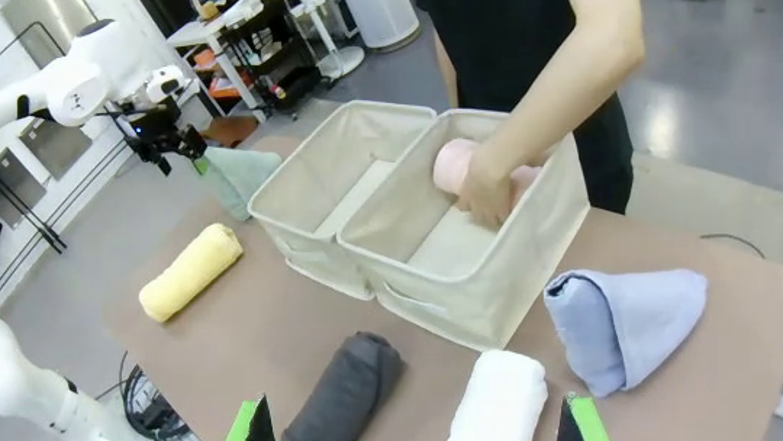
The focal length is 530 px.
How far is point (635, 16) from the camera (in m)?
0.55
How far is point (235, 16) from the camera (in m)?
2.79
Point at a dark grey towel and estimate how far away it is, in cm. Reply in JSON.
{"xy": [357, 382], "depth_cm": 61.4}
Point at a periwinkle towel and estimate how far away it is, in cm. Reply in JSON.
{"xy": [622, 324], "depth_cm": 47.0}
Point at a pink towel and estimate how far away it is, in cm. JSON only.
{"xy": [451, 167], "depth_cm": 75.5}
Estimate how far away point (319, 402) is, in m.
0.61
